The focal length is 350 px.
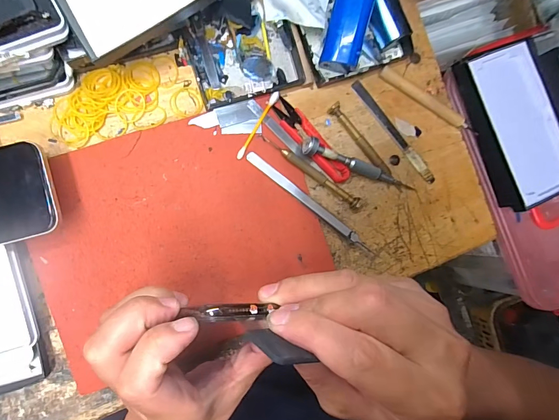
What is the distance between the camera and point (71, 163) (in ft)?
0.952

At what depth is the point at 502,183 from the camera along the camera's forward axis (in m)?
0.426

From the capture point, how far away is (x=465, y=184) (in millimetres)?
404

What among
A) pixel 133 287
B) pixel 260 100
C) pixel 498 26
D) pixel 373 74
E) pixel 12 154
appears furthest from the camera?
pixel 498 26

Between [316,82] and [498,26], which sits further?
[498,26]

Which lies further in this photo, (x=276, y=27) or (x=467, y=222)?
(x=467, y=222)

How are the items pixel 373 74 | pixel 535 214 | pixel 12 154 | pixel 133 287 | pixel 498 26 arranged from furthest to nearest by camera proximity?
pixel 498 26 → pixel 535 214 → pixel 373 74 → pixel 133 287 → pixel 12 154

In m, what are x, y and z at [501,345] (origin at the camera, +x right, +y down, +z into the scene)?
(0.305, 0.192, 0.531)

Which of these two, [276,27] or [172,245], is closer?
[172,245]

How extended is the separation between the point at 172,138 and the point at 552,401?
359 mm

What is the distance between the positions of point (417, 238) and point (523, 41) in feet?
0.848

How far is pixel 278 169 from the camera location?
0.340 meters

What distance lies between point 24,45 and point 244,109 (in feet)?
0.582

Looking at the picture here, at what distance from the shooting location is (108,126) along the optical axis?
0.999 ft

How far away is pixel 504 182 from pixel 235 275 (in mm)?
311

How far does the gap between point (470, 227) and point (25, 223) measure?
1.367 feet

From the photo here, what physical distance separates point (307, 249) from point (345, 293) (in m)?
0.170

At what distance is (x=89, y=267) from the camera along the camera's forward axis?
0.287m

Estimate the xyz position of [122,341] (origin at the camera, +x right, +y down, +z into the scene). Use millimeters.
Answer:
(-80, 67, 166)

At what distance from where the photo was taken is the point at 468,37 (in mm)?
524

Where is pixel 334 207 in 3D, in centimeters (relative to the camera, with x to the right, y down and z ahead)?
(5.1, -0.1, 36.2)

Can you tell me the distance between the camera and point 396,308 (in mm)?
167

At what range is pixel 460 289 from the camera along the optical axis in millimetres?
602
